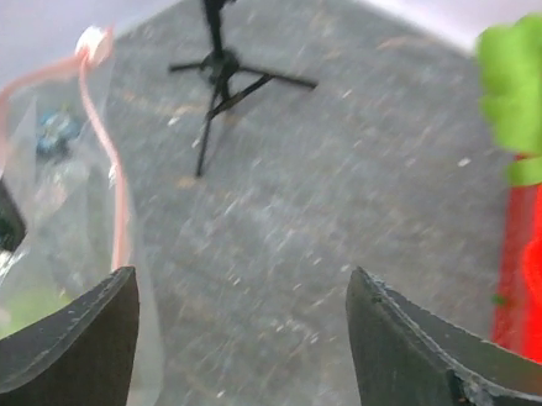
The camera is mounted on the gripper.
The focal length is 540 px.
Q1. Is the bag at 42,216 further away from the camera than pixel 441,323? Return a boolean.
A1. True

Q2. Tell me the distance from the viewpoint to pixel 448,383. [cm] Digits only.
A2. 7.5

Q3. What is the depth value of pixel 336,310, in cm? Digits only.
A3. 46.8

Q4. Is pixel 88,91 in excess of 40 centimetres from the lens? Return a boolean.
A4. False

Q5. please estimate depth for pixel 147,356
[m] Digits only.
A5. 0.451

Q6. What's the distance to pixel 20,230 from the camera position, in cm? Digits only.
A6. 22.9

